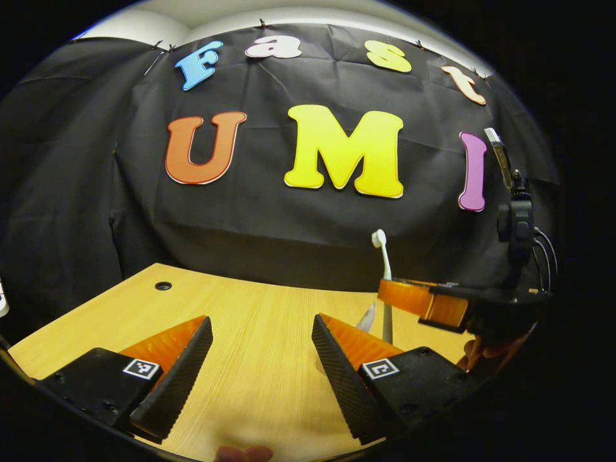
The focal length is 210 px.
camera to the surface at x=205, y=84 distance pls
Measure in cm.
roughly 50.0 centimeters

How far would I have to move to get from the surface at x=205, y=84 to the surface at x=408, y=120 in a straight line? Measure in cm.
roughly 73.8 centimeters

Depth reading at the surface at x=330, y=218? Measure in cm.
roughly 59.3 centimeters

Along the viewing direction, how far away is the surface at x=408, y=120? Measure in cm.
roughly 51.7 centimeters

